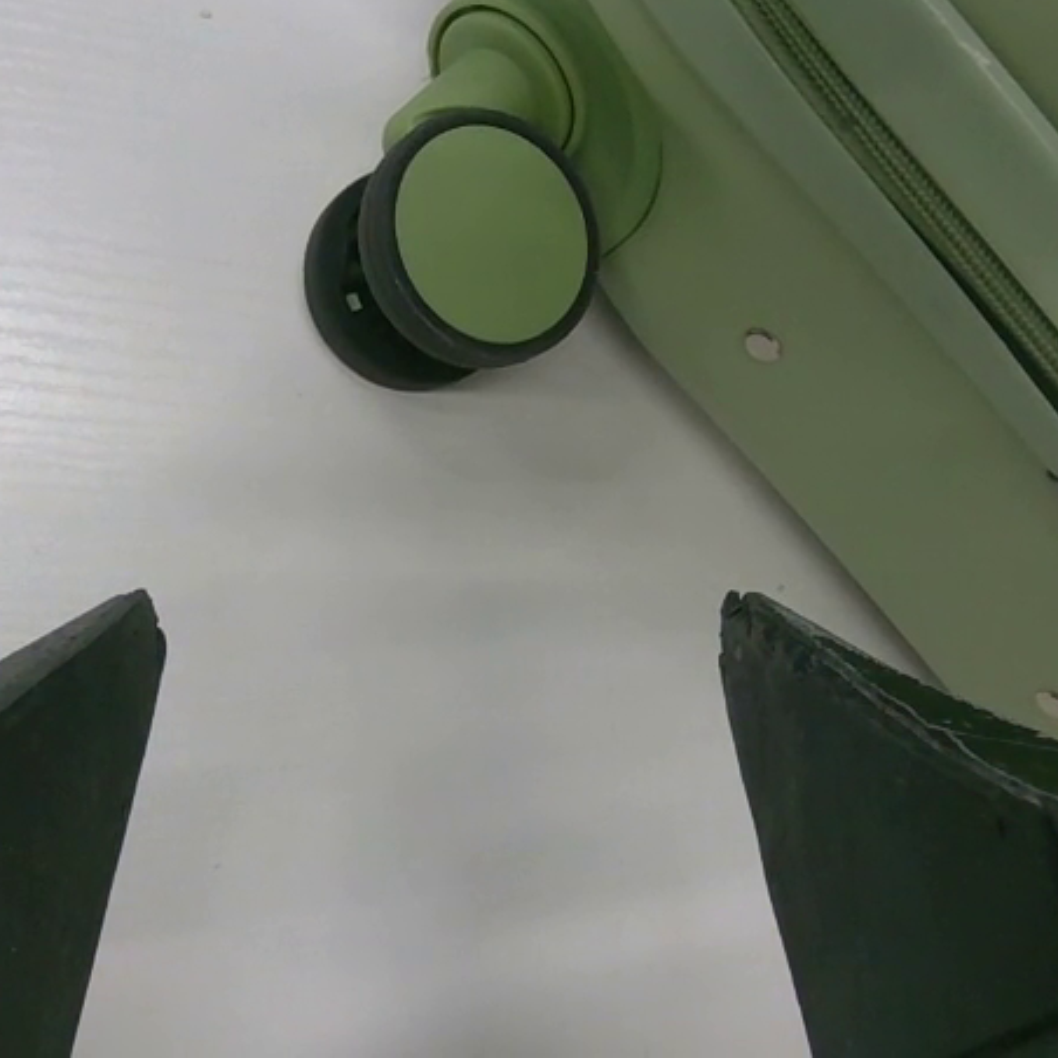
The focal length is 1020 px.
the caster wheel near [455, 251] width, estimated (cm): 7
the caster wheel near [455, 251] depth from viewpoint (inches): 8
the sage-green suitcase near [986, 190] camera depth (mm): 160
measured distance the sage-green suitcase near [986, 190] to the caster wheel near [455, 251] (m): 0.10
